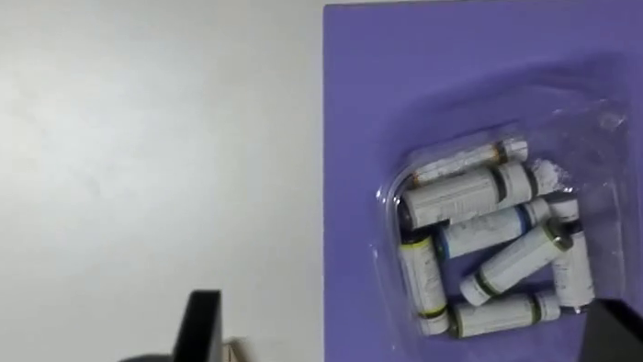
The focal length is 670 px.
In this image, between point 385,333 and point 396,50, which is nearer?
point 396,50

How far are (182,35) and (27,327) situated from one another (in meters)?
0.23

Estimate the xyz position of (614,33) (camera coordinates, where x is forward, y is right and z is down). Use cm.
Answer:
(45.5, 18.6, -9.3)

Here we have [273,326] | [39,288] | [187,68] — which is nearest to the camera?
[187,68]

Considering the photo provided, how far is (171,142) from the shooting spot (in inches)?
17.06

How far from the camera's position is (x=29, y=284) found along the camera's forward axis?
0.45 meters

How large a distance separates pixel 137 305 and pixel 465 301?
9.23 inches

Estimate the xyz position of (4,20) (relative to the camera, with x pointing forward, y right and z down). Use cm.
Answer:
(39.7, -18.7, -9.4)

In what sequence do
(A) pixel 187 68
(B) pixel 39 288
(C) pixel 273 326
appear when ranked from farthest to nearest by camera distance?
(C) pixel 273 326 > (B) pixel 39 288 > (A) pixel 187 68

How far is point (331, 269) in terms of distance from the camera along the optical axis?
1.557 feet

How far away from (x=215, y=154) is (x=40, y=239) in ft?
0.43

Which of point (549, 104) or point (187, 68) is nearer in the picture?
point (187, 68)

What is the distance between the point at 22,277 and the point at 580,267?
0.38 meters

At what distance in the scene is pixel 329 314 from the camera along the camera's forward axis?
0.49 m

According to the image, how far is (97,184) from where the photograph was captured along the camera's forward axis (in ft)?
1.43

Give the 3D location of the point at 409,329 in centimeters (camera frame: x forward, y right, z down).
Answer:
(49.8, 6.5, 11.1)

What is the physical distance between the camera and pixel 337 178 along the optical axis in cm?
45.5

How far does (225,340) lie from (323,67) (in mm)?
206

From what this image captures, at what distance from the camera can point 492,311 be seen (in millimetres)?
478

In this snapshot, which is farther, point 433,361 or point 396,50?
point 433,361

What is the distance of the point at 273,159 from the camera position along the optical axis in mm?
446

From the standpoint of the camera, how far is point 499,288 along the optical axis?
1.516 feet

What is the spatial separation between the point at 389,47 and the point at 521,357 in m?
0.26
